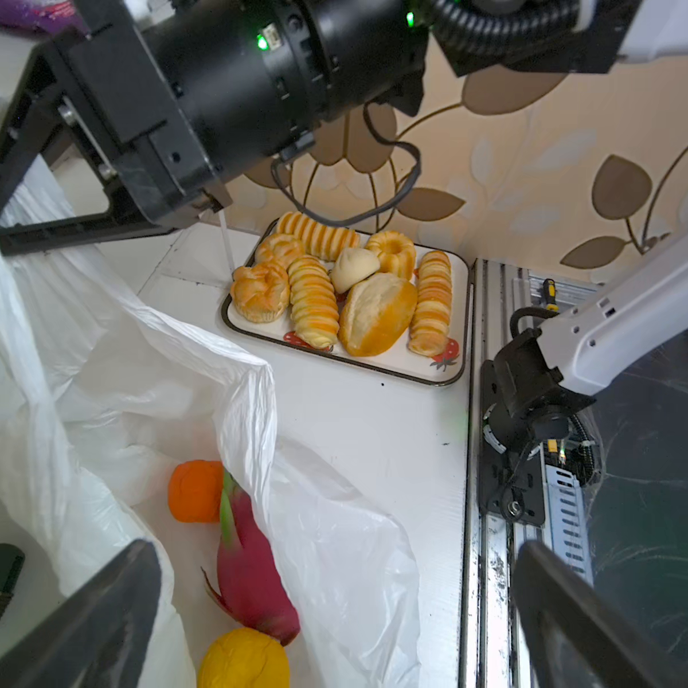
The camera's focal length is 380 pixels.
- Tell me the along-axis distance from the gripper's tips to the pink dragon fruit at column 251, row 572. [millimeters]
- about 140 mm
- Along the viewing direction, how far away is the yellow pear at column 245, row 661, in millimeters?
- about 274 mm
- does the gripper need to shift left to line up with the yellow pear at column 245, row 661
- yes
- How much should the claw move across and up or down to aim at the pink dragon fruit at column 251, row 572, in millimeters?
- left by 68 mm; down by 206 mm
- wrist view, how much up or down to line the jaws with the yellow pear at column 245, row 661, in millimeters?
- down by 225 mm
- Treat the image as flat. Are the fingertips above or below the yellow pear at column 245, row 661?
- above
